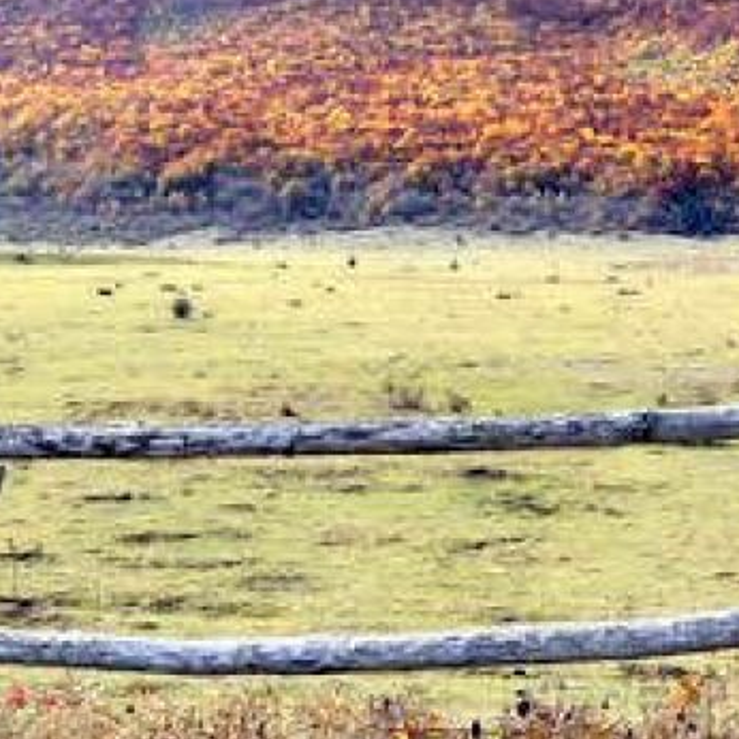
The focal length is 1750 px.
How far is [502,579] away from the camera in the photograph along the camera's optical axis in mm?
13333

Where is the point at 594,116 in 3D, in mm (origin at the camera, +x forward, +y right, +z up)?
(58249, 7598, 8545)

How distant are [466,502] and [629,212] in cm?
3452

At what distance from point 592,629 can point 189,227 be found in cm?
4537

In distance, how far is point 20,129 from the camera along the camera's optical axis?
57.8 meters

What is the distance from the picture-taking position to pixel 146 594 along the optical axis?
13.0 meters

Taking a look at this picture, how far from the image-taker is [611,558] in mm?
14141

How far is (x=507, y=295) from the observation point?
108 feet

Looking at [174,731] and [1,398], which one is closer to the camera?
[174,731]

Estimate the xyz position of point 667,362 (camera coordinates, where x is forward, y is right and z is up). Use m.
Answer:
(24.31, 4.17, 0.10)

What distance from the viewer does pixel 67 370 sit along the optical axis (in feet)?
76.6

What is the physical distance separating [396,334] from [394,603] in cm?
1475

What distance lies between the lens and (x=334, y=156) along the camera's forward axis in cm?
5365

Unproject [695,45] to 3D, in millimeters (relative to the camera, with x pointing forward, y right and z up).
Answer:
(68613, 13043, 12966)

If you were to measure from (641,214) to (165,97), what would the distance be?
65.0 feet

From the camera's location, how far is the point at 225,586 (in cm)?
1324

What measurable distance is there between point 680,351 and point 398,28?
49.2 metres

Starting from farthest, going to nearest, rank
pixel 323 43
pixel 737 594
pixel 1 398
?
pixel 323 43, pixel 1 398, pixel 737 594

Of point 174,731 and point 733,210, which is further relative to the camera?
point 733,210

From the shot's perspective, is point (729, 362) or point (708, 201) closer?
point (729, 362)

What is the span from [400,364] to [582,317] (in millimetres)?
6658

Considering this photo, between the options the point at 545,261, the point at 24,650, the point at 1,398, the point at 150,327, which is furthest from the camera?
the point at 545,261

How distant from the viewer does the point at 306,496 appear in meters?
16.5
